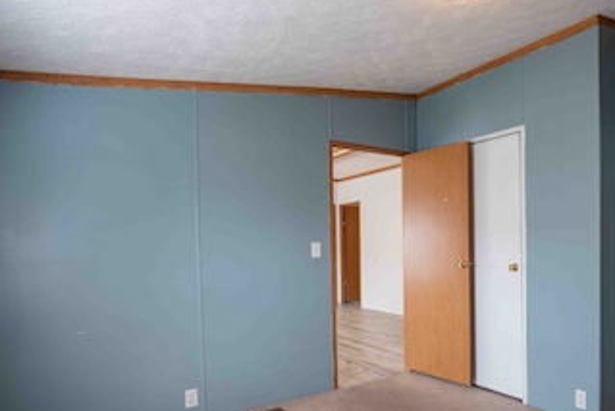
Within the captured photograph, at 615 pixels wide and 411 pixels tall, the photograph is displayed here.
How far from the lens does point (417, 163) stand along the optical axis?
14.1 feet

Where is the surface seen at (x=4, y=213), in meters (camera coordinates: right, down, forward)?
(-1.71, 0.09, 3.42)

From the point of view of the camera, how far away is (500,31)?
3.01 metres

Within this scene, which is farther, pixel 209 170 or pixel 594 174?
pixel 209 170

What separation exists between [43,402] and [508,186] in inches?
132

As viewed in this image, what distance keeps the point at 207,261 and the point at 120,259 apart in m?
0.53

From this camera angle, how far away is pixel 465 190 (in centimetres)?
378

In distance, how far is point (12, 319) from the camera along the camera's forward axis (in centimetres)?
336

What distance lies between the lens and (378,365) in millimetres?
4692

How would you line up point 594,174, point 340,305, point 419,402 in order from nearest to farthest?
1. point 594,174
2. point 419,402
3. point 340,305

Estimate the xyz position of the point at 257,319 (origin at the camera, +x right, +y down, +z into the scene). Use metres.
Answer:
(-0.34, 0.87, 3.83)

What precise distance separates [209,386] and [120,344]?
644 millimetres

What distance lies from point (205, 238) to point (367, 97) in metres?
1.74

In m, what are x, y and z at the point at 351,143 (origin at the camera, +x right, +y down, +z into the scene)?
(0.41, -0.49, 4.22)

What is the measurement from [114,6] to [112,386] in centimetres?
225

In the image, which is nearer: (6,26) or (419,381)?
(6,26)

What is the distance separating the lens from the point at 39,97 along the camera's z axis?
357 cm

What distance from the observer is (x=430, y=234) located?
4.13 m

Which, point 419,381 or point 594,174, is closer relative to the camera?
point 594,174

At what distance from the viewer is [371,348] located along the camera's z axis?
18.1ft

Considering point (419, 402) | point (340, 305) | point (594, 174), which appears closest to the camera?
point (594, 174)

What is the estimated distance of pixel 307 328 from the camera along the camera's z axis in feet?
13.0

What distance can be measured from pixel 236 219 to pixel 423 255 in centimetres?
158
